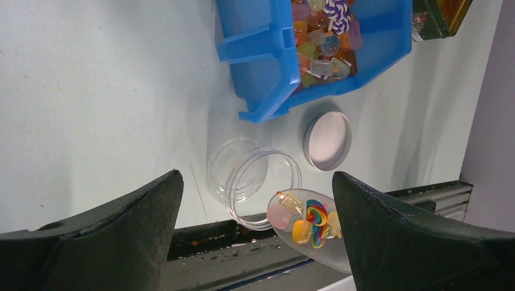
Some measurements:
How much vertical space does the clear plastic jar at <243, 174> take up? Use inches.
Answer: Its top is 2.0 inches up.
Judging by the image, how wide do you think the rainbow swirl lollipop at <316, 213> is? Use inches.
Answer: About 0.7 inches across.
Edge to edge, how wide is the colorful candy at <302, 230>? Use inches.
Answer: The colorful candy at <302, 230>: about 0.7 inches.
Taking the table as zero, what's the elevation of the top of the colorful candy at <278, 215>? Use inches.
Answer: It reaches 3.5 inches.
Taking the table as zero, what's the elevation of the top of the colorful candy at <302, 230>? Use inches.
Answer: Its top is 4.1 inches up.
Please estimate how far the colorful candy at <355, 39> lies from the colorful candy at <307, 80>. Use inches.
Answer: Straight line: 2.7 inches.
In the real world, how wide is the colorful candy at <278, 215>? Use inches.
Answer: 0.9 inches or so.
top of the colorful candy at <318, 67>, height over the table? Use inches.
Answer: Its top is 2.1 inches up.
